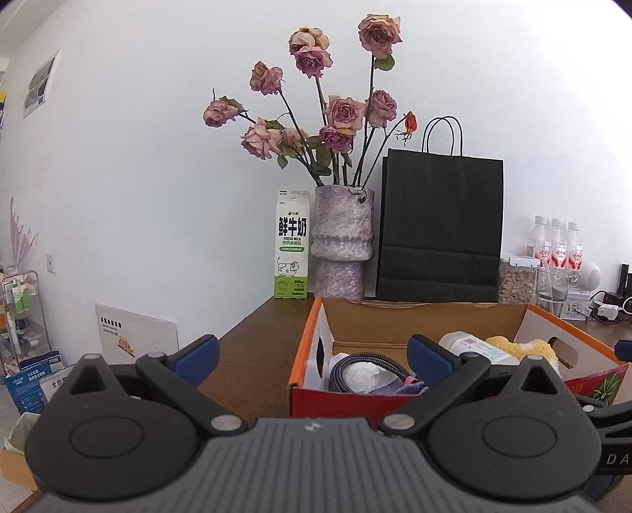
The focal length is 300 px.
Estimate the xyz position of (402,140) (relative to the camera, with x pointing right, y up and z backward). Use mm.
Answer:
(204, 285, -618)

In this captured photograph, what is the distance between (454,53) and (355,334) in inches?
29.08

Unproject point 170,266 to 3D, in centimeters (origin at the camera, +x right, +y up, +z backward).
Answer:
(-42.4, -0.6, -80.6)

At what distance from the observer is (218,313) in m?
0.794

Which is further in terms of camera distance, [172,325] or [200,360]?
[172,325]

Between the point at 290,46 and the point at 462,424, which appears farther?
the point at 290,46

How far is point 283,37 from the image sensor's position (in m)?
0.641

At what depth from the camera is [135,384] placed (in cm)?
8.1

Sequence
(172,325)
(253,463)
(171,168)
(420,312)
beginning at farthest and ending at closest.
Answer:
1. (172,325)
2. (171,168)
3. (420,312)
4. (253,463)

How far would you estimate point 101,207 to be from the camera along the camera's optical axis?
839mm

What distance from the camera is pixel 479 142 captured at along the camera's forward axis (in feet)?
1.947

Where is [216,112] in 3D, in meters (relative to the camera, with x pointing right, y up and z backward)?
(-0.192, 0.299, -0.503)

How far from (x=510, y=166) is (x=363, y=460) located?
77.2 cm

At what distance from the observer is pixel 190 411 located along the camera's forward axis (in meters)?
0.062

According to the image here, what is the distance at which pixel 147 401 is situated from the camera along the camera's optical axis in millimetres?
60

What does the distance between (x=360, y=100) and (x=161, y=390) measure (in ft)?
2.397

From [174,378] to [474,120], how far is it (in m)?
0.776

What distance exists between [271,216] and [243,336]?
0.379m

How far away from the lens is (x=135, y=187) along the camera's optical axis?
2.615 ft

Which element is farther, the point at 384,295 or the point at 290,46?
the point at 384,295

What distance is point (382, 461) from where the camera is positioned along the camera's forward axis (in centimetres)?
4.6

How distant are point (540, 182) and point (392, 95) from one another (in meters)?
0.443

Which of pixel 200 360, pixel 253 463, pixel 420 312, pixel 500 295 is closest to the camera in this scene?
pixel 253 463
